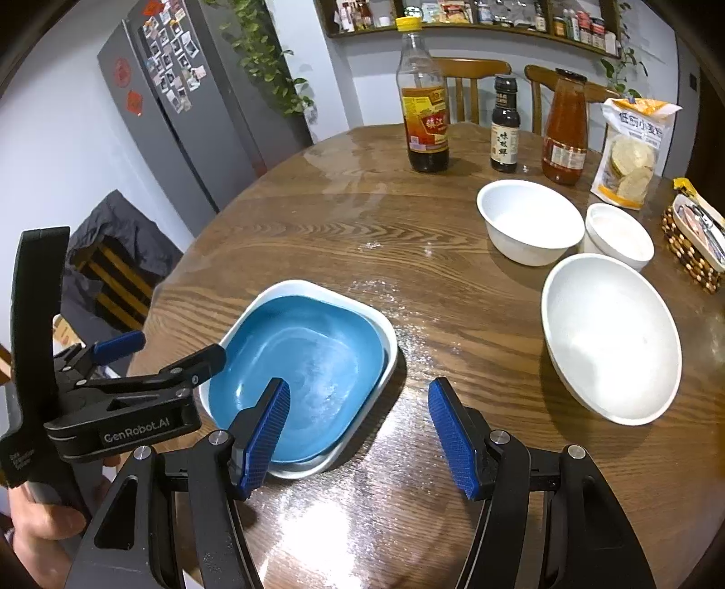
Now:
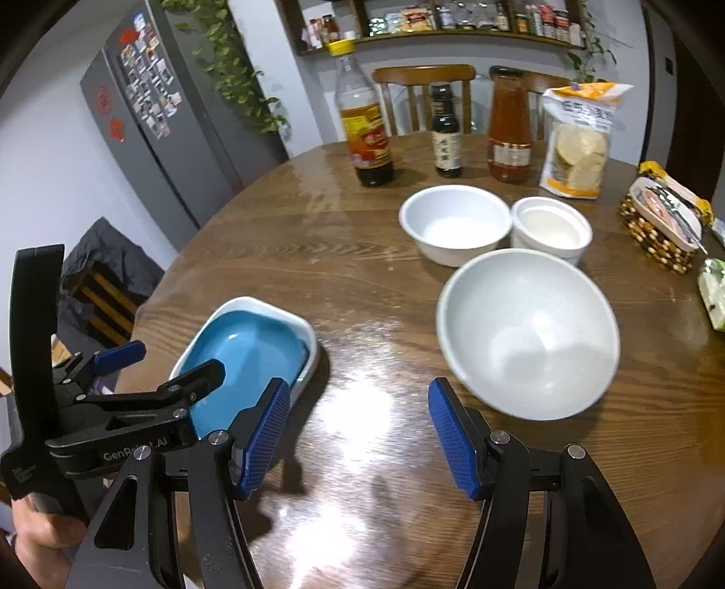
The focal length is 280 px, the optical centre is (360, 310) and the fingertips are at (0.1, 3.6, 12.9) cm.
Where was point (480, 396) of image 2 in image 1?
[578, 395]
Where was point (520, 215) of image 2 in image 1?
[593, 220]
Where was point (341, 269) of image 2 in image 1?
[407, 256]
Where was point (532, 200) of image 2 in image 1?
[601, 206]
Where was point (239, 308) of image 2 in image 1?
[293, 293]
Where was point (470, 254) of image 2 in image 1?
[552, 254]
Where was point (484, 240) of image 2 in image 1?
[564, 241]
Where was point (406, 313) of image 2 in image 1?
[485, 310]
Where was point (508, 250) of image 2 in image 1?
[590, 255]
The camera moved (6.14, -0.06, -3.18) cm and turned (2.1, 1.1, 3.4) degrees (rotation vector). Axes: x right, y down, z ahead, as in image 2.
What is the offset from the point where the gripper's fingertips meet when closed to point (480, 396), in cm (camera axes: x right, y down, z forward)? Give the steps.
Same point in image 1: (578, 395)
Lens distortion: too large to triangulate
Estimated depth ≈ 14.6 cm
Right of the camera ≈ 7.0 cm
Down from the camera ≈ 5.0 cm
Offset = (right, down, depth) - fingertips = (7.0, 5.0, 14.6) - (0.1, 3.6, 12.9) = (6.9, 1.4, 1.7) cm
Between the fingers? no
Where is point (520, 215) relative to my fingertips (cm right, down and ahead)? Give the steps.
Same point in image 1: (593, 220)
Lens distortion: too large to triangulate
Estimated depth ≈ 23.6 cm
Right of the camera ≈ 16.1 cm
Down from the camera ≈ -9.5 cm
Offset = (right, down, depth) - fingertips = (16.1, -9.5, 23.6) - (0.1, 3.6, 12.9) = (16.0, -13.1, 10.7) cm
Between the fingers? no
